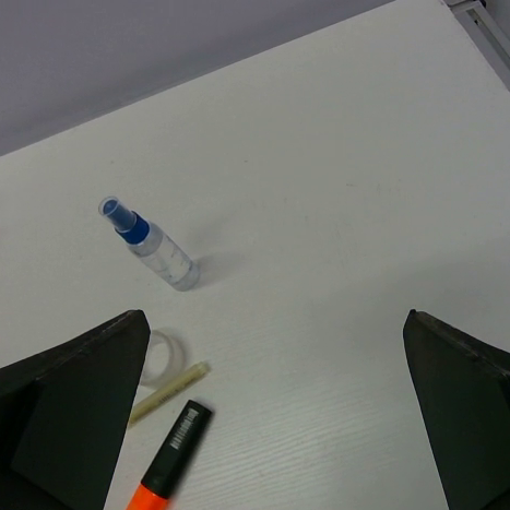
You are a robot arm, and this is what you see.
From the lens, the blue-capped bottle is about 0.35 meters away.
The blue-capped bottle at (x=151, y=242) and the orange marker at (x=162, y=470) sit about 0.18 meters from each other.
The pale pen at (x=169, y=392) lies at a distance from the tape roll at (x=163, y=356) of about 0.04 meters.
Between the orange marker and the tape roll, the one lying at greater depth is the tape roll.
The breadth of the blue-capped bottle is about 0.03 meters.
